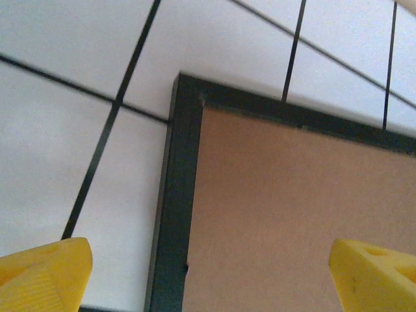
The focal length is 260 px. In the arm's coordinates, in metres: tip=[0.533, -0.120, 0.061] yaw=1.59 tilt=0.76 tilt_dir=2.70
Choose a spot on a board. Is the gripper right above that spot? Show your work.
Board: pixel (292, 214)
Going straight down, the gripper lands at: (178, 239)
Error right in the image ~ 0.077 m
Error up in the image ~ 0.012 m
Image right, in the arm's axes = (cos(yaw), sin(yaw)) = (cos(1.59), sin(1.59)) = (-0.019, 1.000)
Image up, in the arm's axes = (-sin(yaw), cos(yaw)) = (-1.000, -0.019)
Move = error right * image right + error up * image up = 0.077 * (-0.019, 1.000) + 0.012 * (-1.000, -0.019) = (-0.013, 0.077) m
Goal = tip + move = (0.533, -0.120) + (-0.013, 0.077) = (0.520, -0.043) m
Length of the move = sqrt((-0.013)**2 + 0.077**2) = 0.078 m
Lined up (within 0.02 m)? 0.078 >= 0.02, so no
